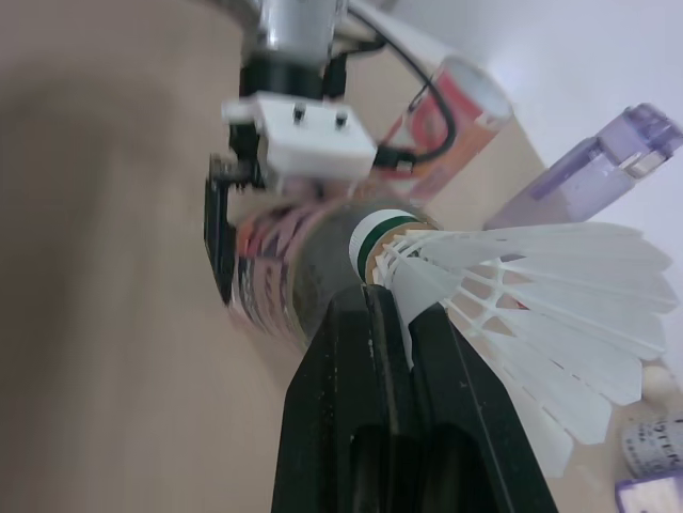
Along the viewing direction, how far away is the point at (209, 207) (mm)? Around 223 mm
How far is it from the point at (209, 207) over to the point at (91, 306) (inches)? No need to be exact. Around 3 in
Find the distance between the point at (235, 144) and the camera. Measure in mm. Around 229 mm
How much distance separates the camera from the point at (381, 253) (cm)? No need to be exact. Around 10 cm
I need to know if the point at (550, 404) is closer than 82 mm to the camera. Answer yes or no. No
